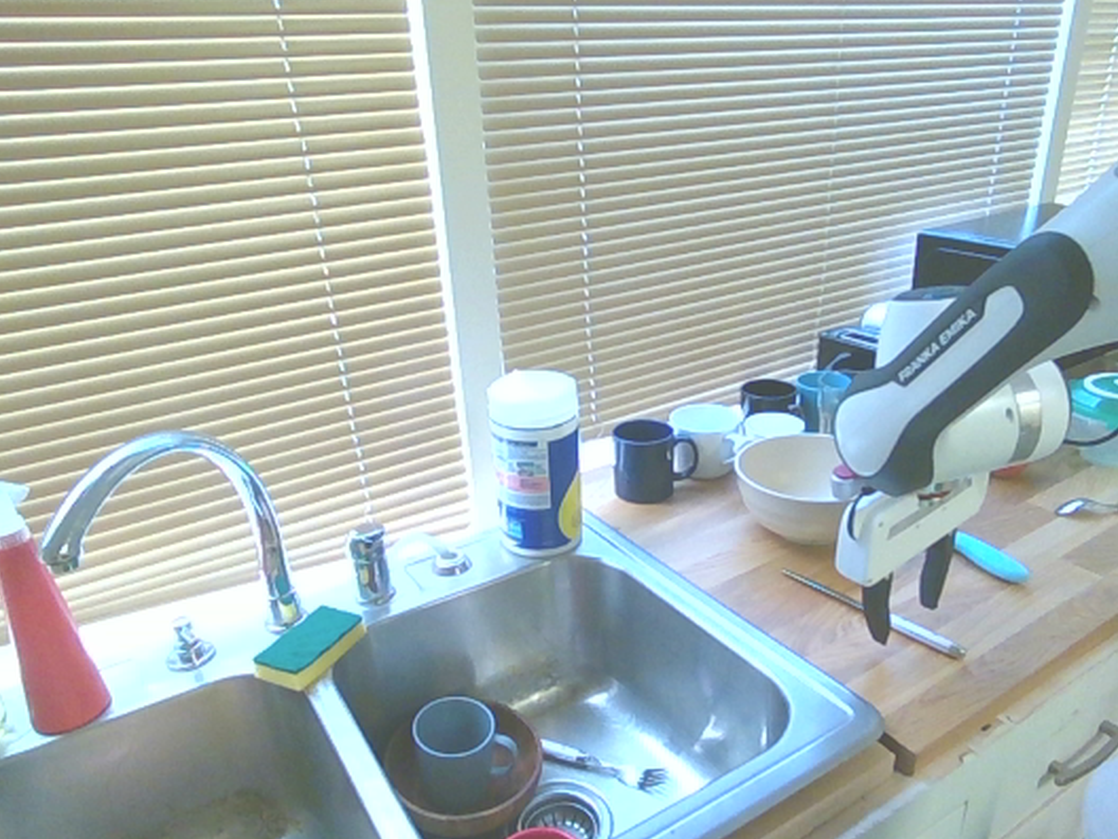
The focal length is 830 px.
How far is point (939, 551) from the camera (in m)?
0.844
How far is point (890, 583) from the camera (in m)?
0.795
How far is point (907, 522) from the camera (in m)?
0.774
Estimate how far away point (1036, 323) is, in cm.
48.8
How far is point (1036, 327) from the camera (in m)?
0.489
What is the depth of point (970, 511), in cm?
83.7
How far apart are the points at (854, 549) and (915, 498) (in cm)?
7.8
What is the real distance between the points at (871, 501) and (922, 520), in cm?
7.3
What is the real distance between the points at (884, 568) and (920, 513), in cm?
6.6
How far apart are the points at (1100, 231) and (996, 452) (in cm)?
20.6
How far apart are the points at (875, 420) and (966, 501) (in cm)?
27.9
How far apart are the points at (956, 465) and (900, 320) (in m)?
0.144
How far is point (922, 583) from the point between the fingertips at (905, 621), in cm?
4.7
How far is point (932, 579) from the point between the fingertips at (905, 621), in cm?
5.2
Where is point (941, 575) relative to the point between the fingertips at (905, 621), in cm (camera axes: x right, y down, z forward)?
3.5, -4.9, -0.5
